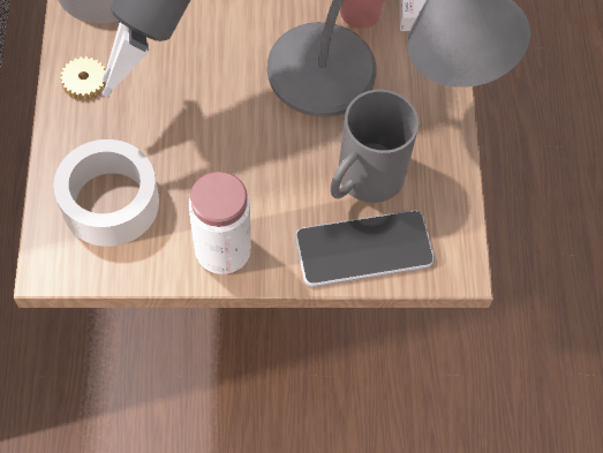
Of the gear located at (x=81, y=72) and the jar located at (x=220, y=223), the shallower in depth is the jar.
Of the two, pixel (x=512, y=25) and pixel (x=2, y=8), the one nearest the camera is pixel (x=512, y=25).
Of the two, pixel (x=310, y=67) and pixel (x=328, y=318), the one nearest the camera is pixel (x=310, y=67).
